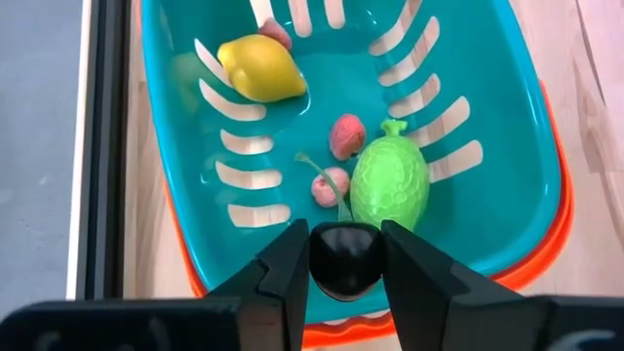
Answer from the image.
If this were one lens of a stereo pair, which would show the larger disparity between left and right images: the yellow lemon seen at [256, 59] or the dark cherry seen at [345, 243]?

the dark cherry

If a depth cutoff kept only the closer of the yellow lemon seen at [256, 59] and the dark cherry seen at [345, 243], would the yellow lemon seen at [256, 59] be cut out?

yes

